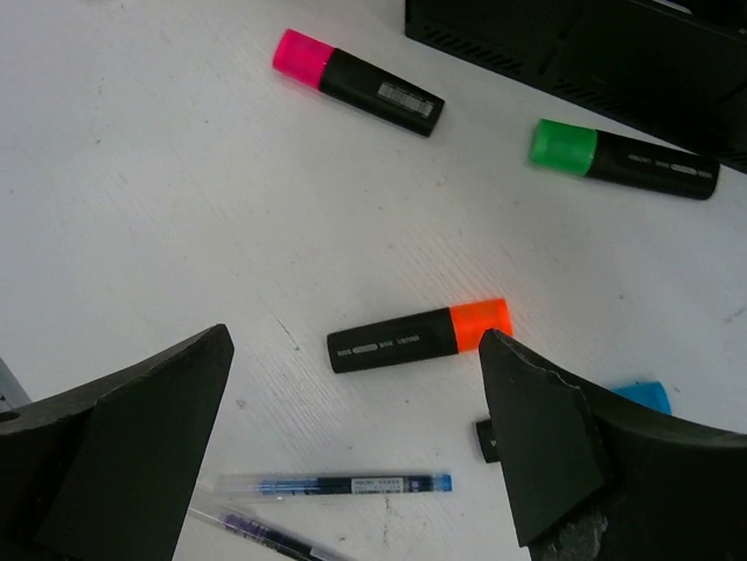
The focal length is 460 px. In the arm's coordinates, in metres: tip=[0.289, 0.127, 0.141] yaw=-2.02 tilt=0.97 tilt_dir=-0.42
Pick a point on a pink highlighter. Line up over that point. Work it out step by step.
Pink highlighter: pixel (335, 73)
Spot straight below the gripper: (372, 332)
Offset right in the picture ~ -0.022 m
Offset up in the picture ~ 0.151 m
Picture right, in the arm's axes = (cos(yaw), sin(yaw)) = (cos(-2.02), sin(-2.02)) = (-0.434, -0.901)
Picture up, in the arm's axes = (-sin(yaw), cos(yaw)) = (0.901, -0.434)
Move = offset right * picture right + offset up * picture up = -0.022 * (-0.434, -0.901) + 0.151 * (0.901, -0.434) = (0.146, -0.046) m
Goal = tip + move = (0.289, 0.127) + (0.146, -0.046) = (0.435, 0.081) m
Distance to move = sqrt(0.146**2 + (-0.046)**2) = 0.153 m
Lined up before moving (within 0.02 m)? 0.153 >= 0.02, so no
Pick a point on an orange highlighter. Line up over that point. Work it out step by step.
Orange highlighter: pixel (445, 332)
Spot straight below the gripper: (372, 332)
Offset right in the picture ~ 0.041 m
Offset up in the picture ~ 0.001 m
Picture right, in the arm's axes = (cos(yaw), sin(yaw)) = (cos(-2.02), sin(-2.02)) = (-0.434, -0.901)
Picture up, in the arm's axes = (-sin(yaw), cos(yaw)) = (0.901, -0.434)
Move = offset right * picture right + offset up * picture up = 0.041 * (-0.434, -0.901) + 0.001 * (0.901, -0.434) = (-0.017, -0.037) m
Goal = tip + move = (0.289, 0.127) + (-0.017, -0.037) = (0.272, 0.090) m
Distance to move = sqrt((-0.017)**2 + (-0.037)**2) = 0.041 m
Lined up before moving (within 0.02 m)? 0.041 >= 0.02, so no
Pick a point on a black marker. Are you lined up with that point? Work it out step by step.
Black marker: pixel (577, 151)
Spot straight below the gripper: (372, 332)
Offset right in the picture ~ 0.115 m
Offset up in the picture ~ 0.102 m
Picture right, in the arm's axes = (cos(yaw), sin(yaw)) = (cos(-2.02), sin(-2.02)) = (-0.434, -0.901)
Picture up, in the arm's axes = (-sin(yaw), cos(yaw)) = (0.901, -0.434)
Move = offset right * picture right + offset up * picture up = 0.115 * (-0.434, -0.901) + 0.102 * (0.901, -0.434) = (0.042, -0.148) m
Goal = tip + move = (0.289, 0.127) + (0.042, -0.148) = (0.331, -0.021) m
Distance to move = sqrt(0.042**2 + (-0.148)**2) = 0.154 m
Lined up (within 0.02 m)? 0.154 >= 0.02, so no
